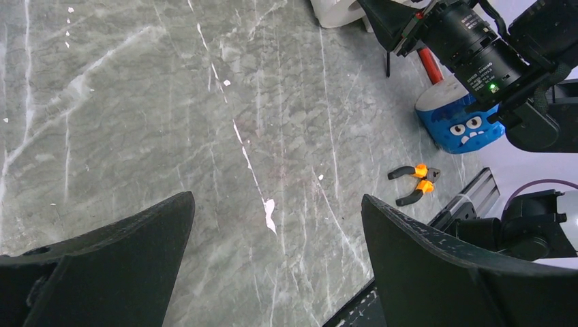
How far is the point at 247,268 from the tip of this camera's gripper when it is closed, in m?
0.13

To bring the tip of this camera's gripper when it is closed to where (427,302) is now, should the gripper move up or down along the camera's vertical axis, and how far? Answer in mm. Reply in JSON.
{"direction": "down", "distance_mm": 21}

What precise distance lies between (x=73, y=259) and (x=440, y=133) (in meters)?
0.54

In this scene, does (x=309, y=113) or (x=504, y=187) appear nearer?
(x=309, y=113)

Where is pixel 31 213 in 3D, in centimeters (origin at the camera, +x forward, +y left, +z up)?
(17.5, 15.4, -2.9)

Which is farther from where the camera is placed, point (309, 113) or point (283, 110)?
point (309, 113)

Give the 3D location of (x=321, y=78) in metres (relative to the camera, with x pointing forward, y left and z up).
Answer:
(0.379, -0.043, 0.113)

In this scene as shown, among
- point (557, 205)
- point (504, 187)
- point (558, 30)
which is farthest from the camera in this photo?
point (504, 187)

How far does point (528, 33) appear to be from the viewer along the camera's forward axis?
0.29m

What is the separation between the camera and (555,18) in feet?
0.88

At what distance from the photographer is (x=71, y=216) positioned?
18.6 centimetres

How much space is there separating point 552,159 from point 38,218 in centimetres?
82.0

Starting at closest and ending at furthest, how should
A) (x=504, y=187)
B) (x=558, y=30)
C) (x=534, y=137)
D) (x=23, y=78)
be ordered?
(x=23, y=78) → (x=558, y=30) → (x=534, y=137) → (x=504, y=187)

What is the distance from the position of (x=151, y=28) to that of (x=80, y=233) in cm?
17.5

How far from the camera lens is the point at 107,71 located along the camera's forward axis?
0.724 ft

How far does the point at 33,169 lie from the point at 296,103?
0.24m

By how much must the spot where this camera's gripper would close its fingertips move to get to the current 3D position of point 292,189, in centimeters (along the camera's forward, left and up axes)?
(15.5, -1.0, -0.7)

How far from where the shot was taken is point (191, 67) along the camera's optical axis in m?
0.27

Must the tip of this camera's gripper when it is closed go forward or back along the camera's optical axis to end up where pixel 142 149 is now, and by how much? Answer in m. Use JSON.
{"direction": "forward", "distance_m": 0.074}

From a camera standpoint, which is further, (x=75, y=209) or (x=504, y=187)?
(x=504, y=187)

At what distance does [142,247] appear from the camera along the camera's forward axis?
0.10 m

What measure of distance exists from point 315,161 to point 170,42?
0.611ft

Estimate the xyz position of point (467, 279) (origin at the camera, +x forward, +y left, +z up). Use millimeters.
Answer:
(63, -39, -25)

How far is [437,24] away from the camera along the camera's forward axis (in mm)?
328

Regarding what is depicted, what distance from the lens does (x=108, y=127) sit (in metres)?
0.21

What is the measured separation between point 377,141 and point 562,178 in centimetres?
47.4

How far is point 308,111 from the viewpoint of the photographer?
34.8cm
